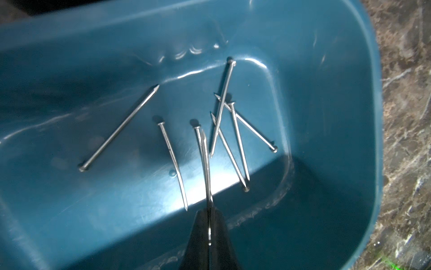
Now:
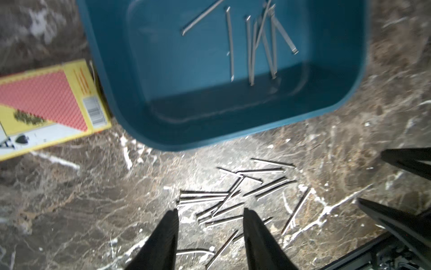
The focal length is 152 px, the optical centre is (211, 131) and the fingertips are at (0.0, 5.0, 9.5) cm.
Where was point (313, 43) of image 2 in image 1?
[294, 131]
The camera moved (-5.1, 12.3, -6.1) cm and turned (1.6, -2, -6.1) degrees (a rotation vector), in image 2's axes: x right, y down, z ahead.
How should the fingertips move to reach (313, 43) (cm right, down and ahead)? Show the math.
Match in image 1: (294, 131)
Lens distortion: small
With the camera's turn undone = (294, 131) rotated by (-1.6, 2, 6.1) degrees = (300, 145)
Disparity in y = 145 − 43 = 102 px
Pixels from centre = 145 − 131 = 14 px
Depth = (focal length × move down − pixels from centre × move ahead) ÷ disparity = (152 × 12.3 − 14 × (-6.1)) ÷ 102 = (1869.6 − (-85.4)) ÷ 102 = 1955 ÷ 102 = 19.2 cm
Right of the camera ≈ 12.9 cm
Down from the camera ≈ -10.4 cm
Offset = (right, down, depth) − fingertips = (12.9, -10.4, 19.2) − (0.0, 5.0, 9.5) = (12.9, -15.4, 9.7) cm
Between the fingers? no
